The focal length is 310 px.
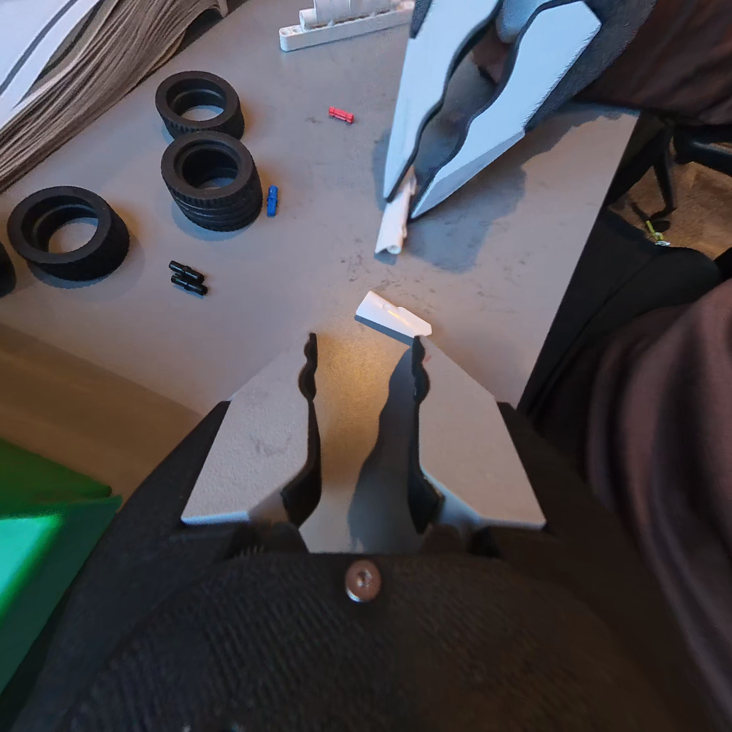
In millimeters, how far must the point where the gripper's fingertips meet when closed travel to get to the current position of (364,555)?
110

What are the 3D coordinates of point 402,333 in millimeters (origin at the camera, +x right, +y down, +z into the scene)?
(19, -17, 162)

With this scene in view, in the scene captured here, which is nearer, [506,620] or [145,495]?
[506,620]

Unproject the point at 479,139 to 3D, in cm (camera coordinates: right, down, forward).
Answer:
(5.5, -11.0, 15.0)

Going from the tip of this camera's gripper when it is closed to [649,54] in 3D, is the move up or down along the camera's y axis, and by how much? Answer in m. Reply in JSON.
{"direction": "up", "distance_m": 0.192}

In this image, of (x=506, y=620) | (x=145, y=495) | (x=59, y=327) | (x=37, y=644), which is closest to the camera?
(x=506, y=620)

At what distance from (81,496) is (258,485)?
8.2 centimetres

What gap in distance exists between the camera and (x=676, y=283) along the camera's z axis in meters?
0.28

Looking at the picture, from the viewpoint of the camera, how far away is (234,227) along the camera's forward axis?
0.534 feet

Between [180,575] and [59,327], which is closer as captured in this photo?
[180,575]

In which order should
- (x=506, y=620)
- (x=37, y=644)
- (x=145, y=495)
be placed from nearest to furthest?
(x=506, y=620), (x=145, y=495), (x=37, y=644)

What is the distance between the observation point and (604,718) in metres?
0.04

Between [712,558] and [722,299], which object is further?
[722,299]

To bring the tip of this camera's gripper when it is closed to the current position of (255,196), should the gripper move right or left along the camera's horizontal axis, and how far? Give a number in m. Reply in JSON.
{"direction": "left", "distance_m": 0.057}

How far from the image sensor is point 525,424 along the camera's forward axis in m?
0.08

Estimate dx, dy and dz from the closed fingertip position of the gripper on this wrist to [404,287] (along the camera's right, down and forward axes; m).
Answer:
(0.022, -0.028, 0.017)

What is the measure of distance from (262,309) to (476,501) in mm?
132

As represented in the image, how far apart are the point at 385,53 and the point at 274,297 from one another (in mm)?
200

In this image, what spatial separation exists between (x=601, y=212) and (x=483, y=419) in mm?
352

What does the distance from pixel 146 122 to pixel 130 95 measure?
0.070ft

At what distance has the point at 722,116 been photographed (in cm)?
23.1

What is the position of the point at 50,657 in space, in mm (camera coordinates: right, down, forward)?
(-116, 107, 113)

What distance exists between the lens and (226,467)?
2.86 inches

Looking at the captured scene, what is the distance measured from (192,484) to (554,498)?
3.13 inches

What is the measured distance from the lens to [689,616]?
150 mm

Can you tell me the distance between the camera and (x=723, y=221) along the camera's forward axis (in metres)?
1.15

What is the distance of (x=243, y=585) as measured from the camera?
0.161 ft
